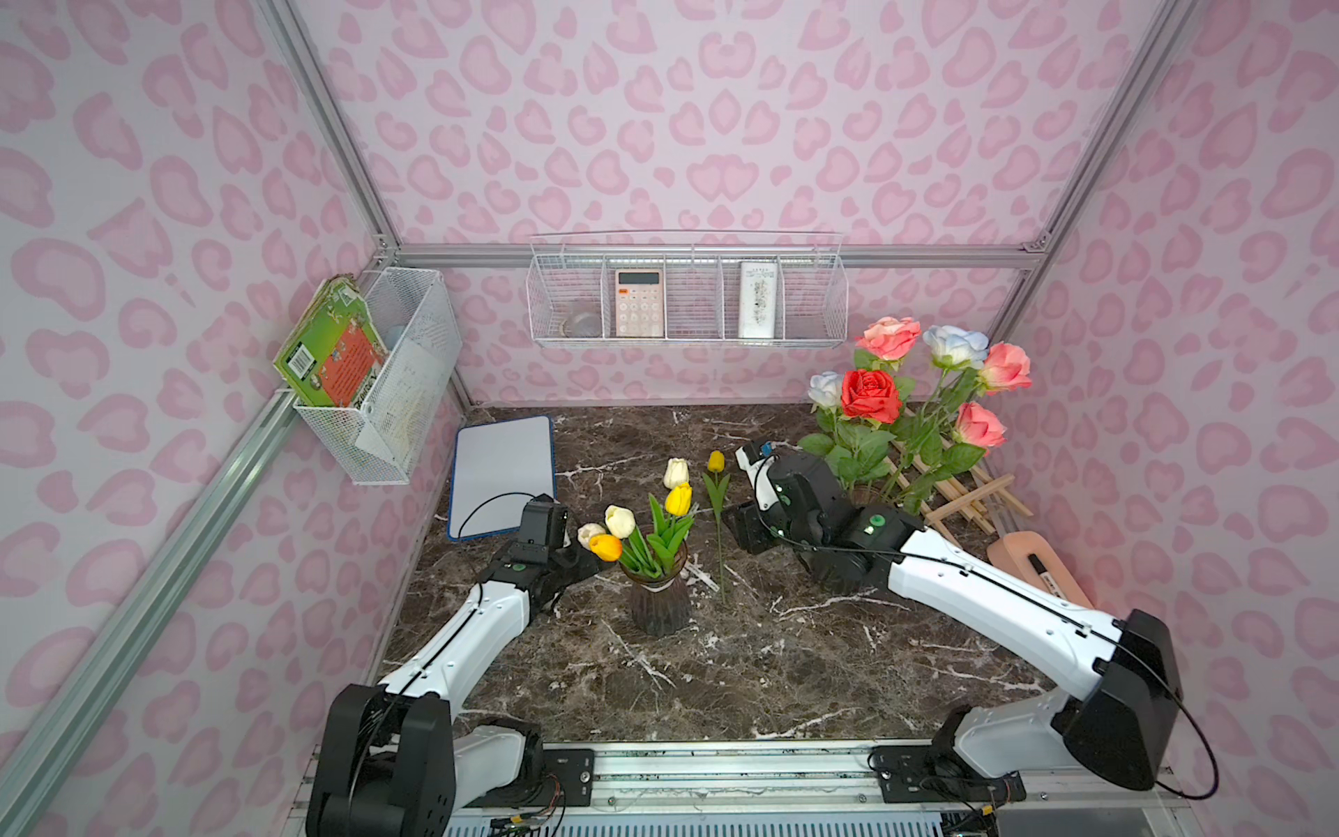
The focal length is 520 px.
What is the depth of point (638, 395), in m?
1.261
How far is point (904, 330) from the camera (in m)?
0.680
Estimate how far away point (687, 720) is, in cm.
80.1
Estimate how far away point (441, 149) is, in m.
0.847
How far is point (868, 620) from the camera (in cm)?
89.7
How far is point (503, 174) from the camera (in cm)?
88.0
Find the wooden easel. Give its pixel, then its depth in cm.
(962, 496), 102.2 cm
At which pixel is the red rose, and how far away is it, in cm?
(872, 395), 67.3 cm
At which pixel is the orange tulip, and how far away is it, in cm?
(604, 547), 64.9 cm
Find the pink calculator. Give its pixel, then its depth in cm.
(639, 292), 95.3 cm
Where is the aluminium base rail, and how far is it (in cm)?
(673, 788), 74.1 cm
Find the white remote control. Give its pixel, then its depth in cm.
(757, 278), 93.7 cm
